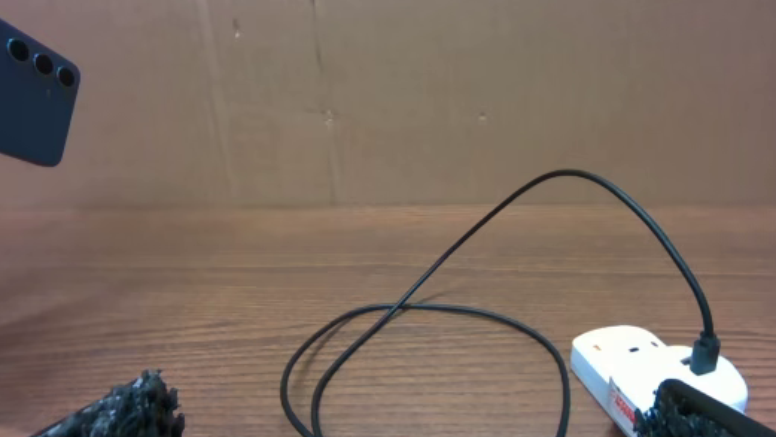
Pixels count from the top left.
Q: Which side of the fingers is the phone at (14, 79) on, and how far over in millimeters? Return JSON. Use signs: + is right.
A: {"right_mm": -249}
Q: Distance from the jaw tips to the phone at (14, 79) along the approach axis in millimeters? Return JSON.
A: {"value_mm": 230}
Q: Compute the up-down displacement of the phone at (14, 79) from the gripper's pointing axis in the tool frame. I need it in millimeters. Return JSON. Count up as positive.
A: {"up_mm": 30}
